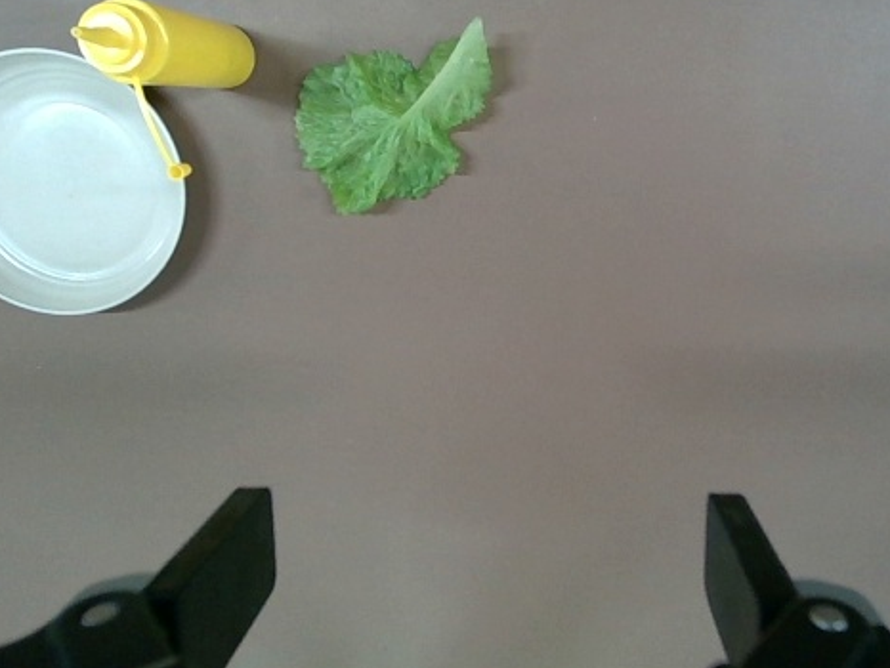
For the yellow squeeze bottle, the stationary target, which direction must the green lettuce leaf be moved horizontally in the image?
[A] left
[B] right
[A]
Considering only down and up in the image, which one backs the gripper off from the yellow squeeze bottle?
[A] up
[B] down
[B]
